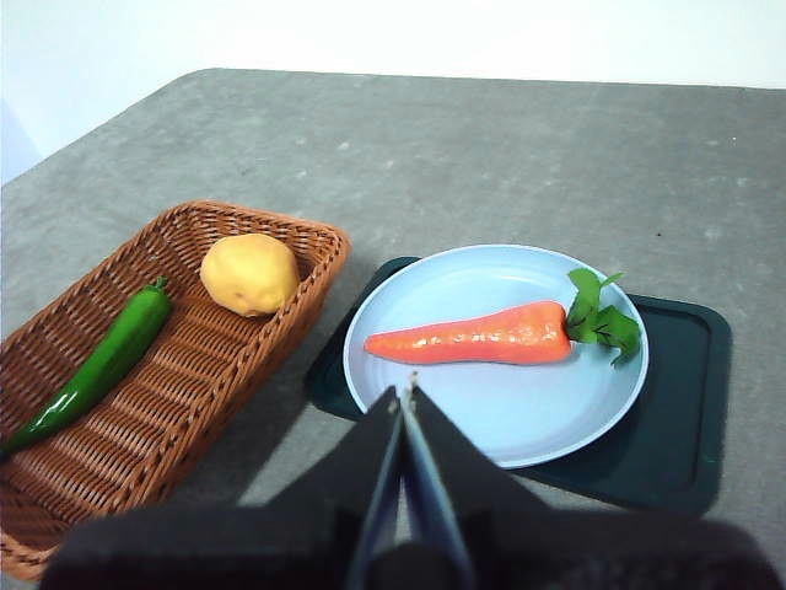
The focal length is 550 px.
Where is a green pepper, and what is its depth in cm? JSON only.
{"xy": [92, 369], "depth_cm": 39.7}
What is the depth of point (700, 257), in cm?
44.5
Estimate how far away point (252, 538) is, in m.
0.054
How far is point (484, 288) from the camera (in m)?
0.438
